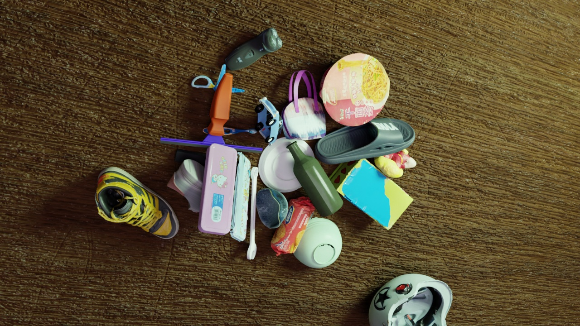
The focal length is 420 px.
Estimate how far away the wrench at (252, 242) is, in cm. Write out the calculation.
Edge pixels: (255, 167), (251, 259)
True size parallel to the image plane ≈ 24.6 cm
Size in the image = √((255 - 251)² + (259 - 167)²) = 92 px
Distance = focal length × true size / size in the image = 420 × 24.6 / 92 = 112.3 cm
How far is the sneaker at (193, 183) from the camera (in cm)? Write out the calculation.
Edge pixels: (188, 209), (247, 158)
True size parallel to the image plane ≈ 19.2 cm
Size in the image = √((247 - 188)² + (209 - 158)²) = 78 px
Distance = focal length × true size / size in the image = 420 × 19.2 / 78 = 103.4 cm
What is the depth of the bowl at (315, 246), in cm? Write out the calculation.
Edge pixels: (331, 220), (308, 267)
True size parallel to the image plane ≈ 14.5 cm
Size in the image = √((331 - 308)² + (267 - 220)²) = 52 px
Distance = focal length × true size / size in the image = 420 × 14.5 / 52 = 117.1 cm
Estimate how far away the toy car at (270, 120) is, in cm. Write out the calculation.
Edge pixels: (266, 97), (266, 142)
True size parallel to the image plane ≈ 10.8 cm
Size in the image = 142 - 97 = 45 px
Distance = focal length × true size / size in the image = 420 × 10.8 / 45 = 100.8 cm
